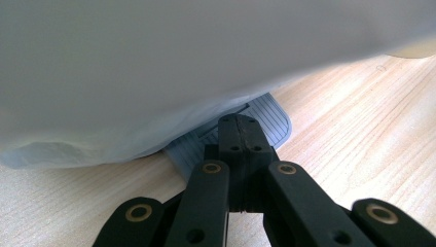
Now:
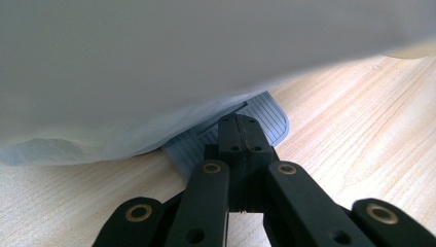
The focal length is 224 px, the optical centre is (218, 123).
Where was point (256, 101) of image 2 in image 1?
[258, 103]
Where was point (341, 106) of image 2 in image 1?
[345, 107]
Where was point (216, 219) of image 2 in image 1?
on the gripper
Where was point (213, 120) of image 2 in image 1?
[215, 123]
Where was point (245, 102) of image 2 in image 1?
[246, 104]
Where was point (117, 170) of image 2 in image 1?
[120, 172]
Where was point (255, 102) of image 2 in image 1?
[257, 104]
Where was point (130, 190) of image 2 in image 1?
[132, 193]
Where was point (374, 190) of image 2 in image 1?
[379, 192]
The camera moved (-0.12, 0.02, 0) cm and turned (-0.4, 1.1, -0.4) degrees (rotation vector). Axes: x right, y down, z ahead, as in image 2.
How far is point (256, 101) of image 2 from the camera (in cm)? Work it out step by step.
Match in image 1: (258, 103)
Lens distortion: small
Corrected for the turn = (258, 103) rotated by (0.4, -1.1, 0.4) degrees = (254, 102)
Parallax in x = 254 − 256 = -2 px, too small to triangulate
Depth ≈ 13.4 cm
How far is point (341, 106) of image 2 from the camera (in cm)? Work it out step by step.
Match in image 1: (345, 107)
Lens distortion: small
Corrected for the turn = (345, 107) rotated by (0.4, -1.1, 0.4) degrees = (340, 106)
Parallax in x = 340 − 341 = -1 px, too small to triangulate
Depth ≈ 16.0 cm
